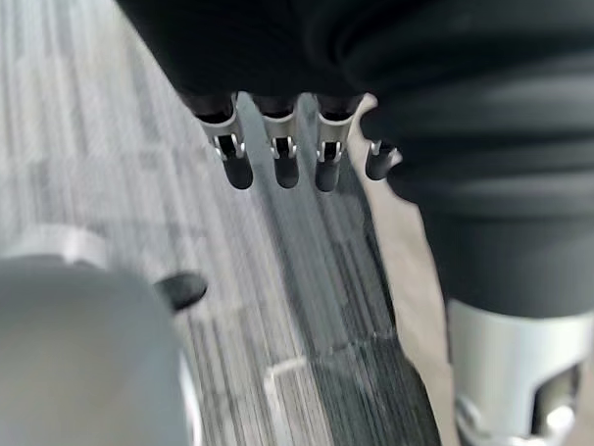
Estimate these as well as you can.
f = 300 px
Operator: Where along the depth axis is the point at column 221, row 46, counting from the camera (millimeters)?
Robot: Roughly 75 millimetres.
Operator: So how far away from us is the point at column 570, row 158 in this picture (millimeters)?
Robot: 42 millimetres.
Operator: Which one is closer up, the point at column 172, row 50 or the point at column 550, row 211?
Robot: That would be the point at column 550, row 211.
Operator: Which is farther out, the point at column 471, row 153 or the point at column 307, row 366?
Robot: the point at column 307, row 366
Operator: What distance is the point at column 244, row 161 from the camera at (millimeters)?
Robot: Estimated at 158 millimetres.
